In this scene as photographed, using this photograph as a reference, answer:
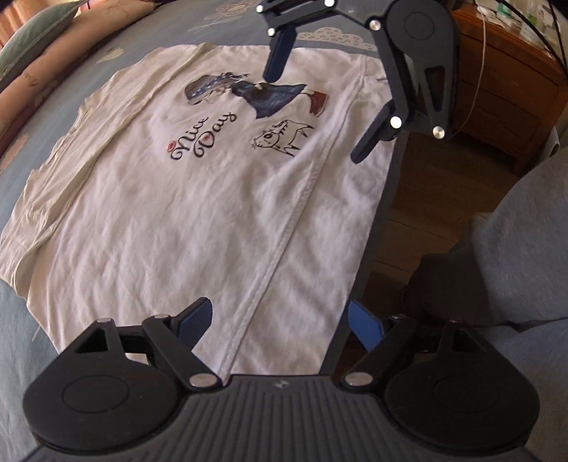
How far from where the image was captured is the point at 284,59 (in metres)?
0.188

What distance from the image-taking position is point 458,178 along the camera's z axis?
723 mm

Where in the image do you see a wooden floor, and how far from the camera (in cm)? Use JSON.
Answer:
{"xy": [437, 192], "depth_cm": 71.4}

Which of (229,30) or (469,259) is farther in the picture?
(229,30)

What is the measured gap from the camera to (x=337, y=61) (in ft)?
0.920

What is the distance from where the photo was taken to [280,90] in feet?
0.878

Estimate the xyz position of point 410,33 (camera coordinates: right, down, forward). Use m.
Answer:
(0.071, -0.114, 0.099)

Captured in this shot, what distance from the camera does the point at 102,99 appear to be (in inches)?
13.82

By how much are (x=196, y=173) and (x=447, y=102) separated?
0.205 metres

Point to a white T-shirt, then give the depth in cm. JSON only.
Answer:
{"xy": [160, 220], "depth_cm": 21.4}

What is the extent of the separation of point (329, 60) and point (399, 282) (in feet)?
1.725

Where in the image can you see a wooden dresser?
(508, 92)

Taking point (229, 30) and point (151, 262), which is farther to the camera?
point (229, 30)

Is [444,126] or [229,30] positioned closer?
[444,126]

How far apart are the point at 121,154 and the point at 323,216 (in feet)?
0.808

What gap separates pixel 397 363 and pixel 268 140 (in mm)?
213

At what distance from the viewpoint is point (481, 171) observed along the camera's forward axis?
2.367ft

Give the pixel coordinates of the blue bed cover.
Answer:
(21, 338)

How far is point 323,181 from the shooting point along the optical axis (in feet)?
0.688

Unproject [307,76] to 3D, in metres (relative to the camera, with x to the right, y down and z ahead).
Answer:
(0.032, -0.195, 0.272)

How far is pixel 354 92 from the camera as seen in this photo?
251 millimetres
